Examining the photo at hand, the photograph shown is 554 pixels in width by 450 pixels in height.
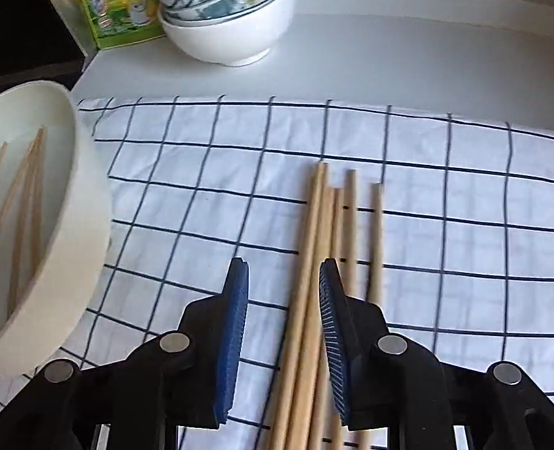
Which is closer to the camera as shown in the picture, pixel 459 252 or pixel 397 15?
pixel 459 252

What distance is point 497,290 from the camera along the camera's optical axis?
213 mm

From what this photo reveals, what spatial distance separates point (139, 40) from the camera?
413 mm

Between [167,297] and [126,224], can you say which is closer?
[167,297]

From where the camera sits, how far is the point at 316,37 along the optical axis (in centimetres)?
35.4

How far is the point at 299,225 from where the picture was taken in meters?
0.262

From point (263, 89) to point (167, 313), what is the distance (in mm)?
214

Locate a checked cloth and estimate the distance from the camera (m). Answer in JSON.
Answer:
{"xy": [526, 259], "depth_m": 0.216}

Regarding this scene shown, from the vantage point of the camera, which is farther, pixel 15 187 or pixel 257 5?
pixel 15 187

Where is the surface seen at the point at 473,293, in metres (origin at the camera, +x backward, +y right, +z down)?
(-0.217, 0.125, 0.046)

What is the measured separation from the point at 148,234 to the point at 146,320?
0.224 ft

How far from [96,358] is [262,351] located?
0.410 ft

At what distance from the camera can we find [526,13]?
0.949ft

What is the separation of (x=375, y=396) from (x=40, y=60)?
572 millimetres

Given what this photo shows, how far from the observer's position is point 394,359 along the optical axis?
74 mm

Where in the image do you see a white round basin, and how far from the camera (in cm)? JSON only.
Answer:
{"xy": [91, 234], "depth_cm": 24.2}

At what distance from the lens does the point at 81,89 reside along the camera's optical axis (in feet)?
1.309

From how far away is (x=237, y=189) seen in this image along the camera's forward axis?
0.283 m

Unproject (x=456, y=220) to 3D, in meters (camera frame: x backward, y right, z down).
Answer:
(-0.241, 0.124, -0.001)
